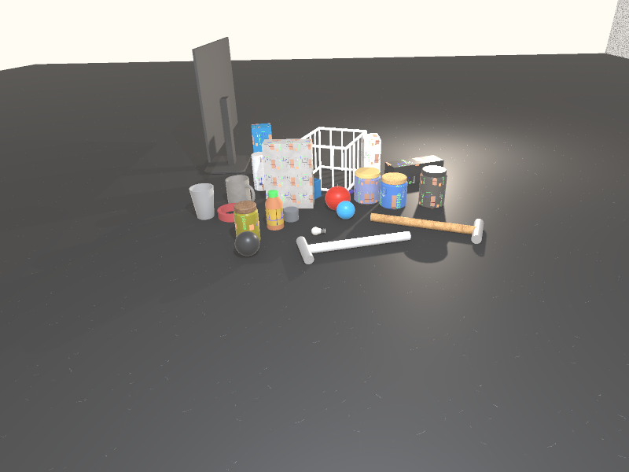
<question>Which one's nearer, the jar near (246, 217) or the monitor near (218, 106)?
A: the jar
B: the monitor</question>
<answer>A</answer>
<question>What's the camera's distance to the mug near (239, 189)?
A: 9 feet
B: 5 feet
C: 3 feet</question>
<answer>B</answer>
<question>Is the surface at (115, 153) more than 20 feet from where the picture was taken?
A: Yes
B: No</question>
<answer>B</answer>
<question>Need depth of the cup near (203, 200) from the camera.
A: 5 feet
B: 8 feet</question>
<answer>A</answer>
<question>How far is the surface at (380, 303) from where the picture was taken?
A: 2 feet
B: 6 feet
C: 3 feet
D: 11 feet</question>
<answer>C</answer>
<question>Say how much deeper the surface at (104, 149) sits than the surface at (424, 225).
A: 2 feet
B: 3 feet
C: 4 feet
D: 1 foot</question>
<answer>B</answer>
